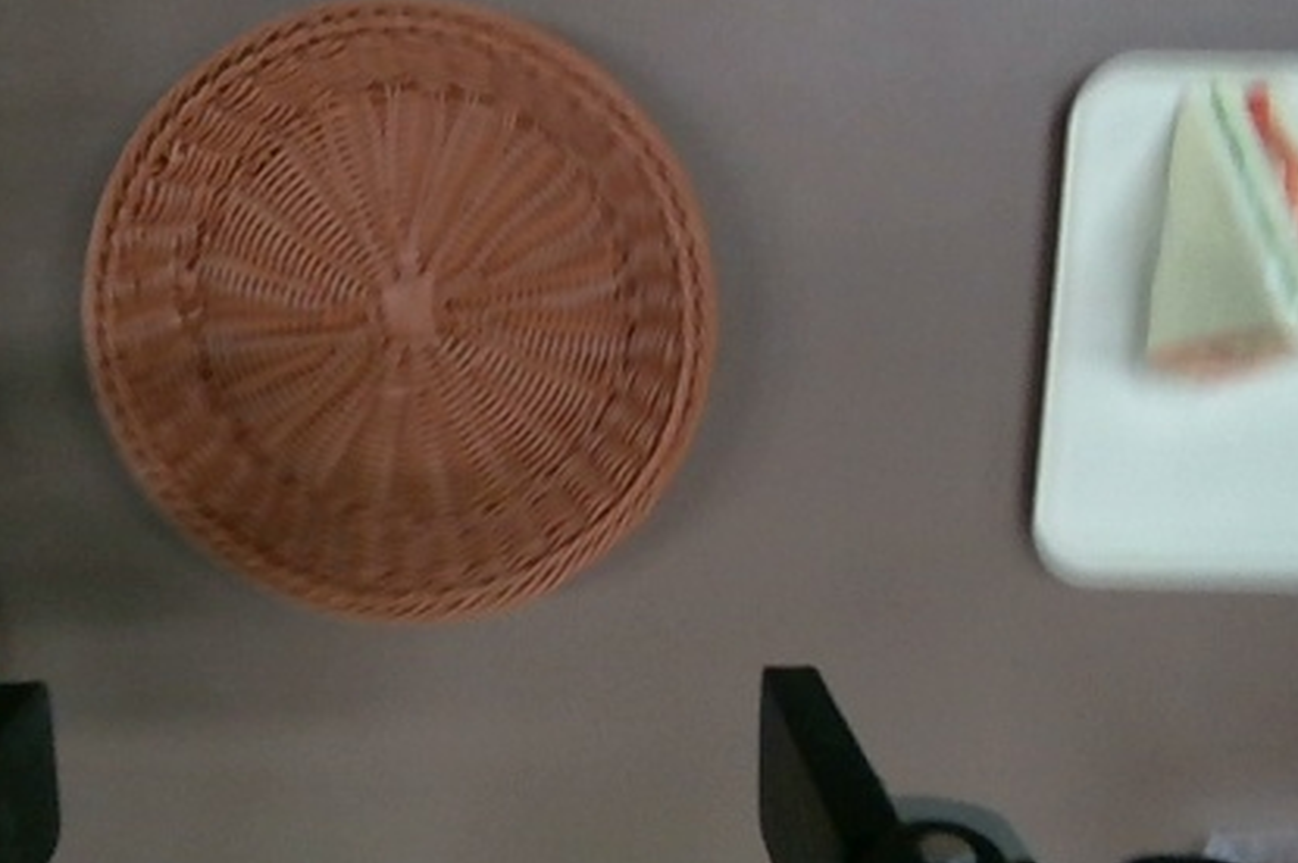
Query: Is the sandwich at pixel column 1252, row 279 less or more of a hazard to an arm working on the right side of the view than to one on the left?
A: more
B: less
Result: A
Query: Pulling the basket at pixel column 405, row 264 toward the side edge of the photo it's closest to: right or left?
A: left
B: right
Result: A
